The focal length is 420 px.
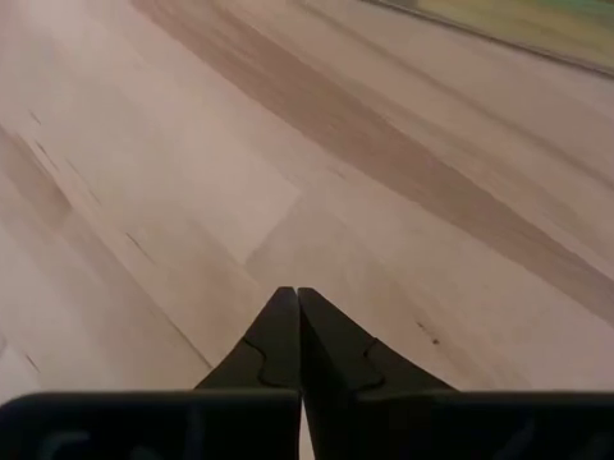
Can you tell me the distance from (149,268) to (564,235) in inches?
7.52

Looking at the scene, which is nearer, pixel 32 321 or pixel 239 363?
pixel 239 363

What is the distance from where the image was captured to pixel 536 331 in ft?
0.56

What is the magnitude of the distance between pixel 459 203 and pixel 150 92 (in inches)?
6.79

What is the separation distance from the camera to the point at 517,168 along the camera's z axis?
0.18 metres

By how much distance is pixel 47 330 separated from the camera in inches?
9.04

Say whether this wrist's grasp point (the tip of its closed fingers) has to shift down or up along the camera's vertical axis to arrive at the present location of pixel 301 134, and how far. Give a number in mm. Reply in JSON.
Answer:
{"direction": "up", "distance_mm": 66}

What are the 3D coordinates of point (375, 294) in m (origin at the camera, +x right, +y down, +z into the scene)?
(0.029, 0.028, 0.185)

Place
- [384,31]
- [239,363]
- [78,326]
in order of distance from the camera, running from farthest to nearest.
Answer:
[78,326] > [384,31] > [239,363]

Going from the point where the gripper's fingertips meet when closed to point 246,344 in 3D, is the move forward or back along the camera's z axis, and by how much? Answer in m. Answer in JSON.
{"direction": "back", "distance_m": 0.038}

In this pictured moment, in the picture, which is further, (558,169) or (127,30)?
(127,30)

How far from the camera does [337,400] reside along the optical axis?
69 mm

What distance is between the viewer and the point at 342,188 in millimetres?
194

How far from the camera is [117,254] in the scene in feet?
0.73

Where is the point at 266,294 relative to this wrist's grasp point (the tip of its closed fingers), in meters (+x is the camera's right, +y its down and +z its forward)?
(-0.019, 0.011, 0.088)

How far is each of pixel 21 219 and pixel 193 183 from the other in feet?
0.41

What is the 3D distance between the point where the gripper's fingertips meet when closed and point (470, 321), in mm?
96

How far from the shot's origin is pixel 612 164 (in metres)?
0.17

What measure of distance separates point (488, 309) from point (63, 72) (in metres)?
0.27

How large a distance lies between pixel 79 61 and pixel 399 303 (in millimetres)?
234

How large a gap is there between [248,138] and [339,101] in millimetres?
48

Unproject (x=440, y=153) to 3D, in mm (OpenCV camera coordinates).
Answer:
(57, -33, 185)

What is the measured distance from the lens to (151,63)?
8.99 inches

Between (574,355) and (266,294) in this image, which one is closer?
(574,355)

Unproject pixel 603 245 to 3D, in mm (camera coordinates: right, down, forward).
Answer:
(111, 6, 167)

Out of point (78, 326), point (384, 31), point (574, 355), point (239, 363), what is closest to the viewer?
point (239, 363)

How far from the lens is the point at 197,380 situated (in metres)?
0.20
